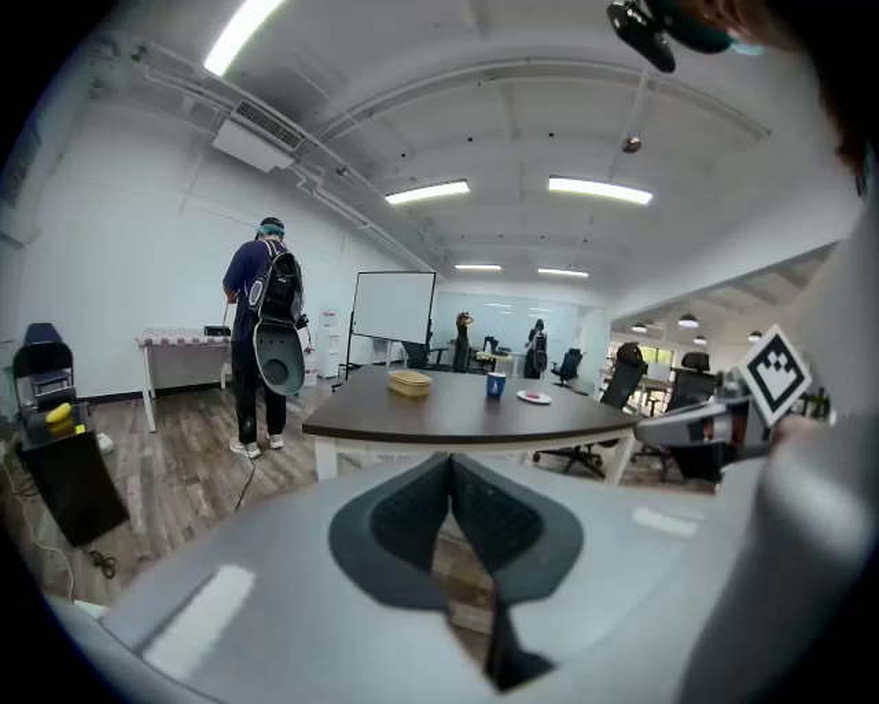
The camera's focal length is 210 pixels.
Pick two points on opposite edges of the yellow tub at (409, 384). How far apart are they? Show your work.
True size ≈ 15.7 cm
Edges: (389, 384), (429, 384)
Size in pixels = 429 − 389 = 40 px
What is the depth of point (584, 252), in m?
4.638
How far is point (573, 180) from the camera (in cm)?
170.5
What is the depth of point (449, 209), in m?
4.067
